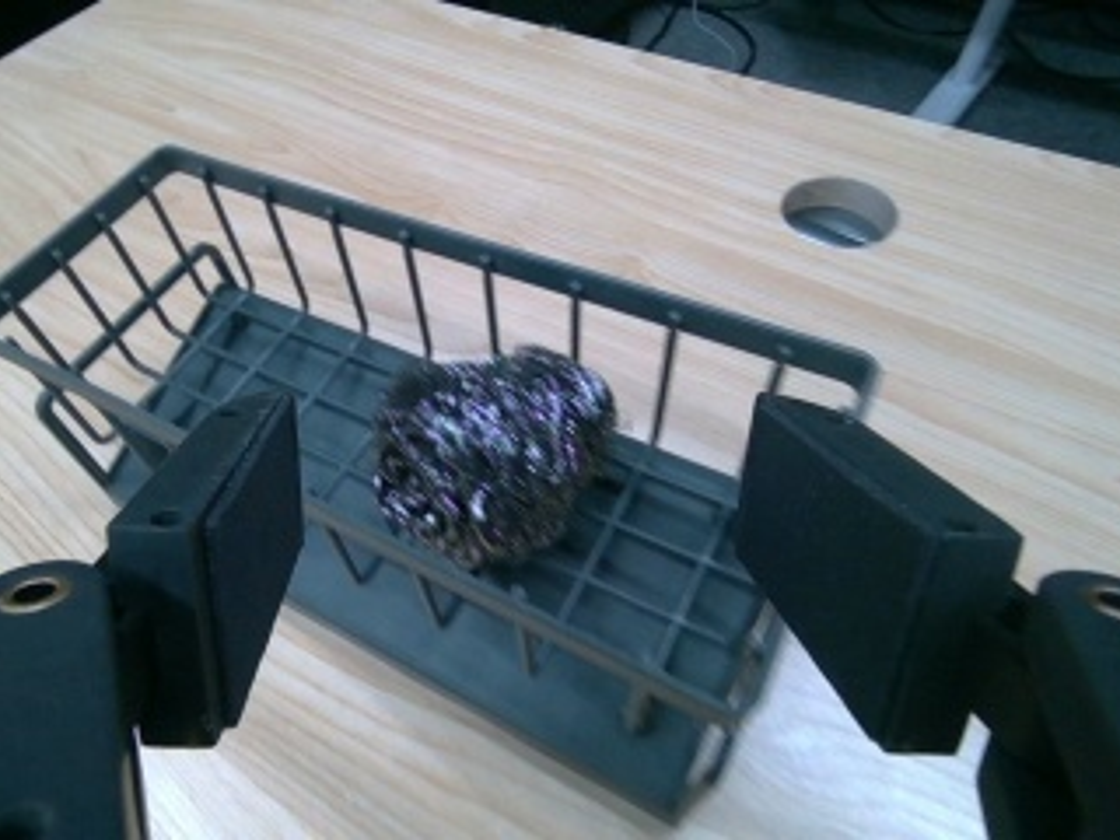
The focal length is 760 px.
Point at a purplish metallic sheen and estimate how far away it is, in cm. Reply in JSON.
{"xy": [495, 453], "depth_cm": 18.1}
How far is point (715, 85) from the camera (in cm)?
41.7
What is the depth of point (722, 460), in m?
0.279
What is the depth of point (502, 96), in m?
0.435
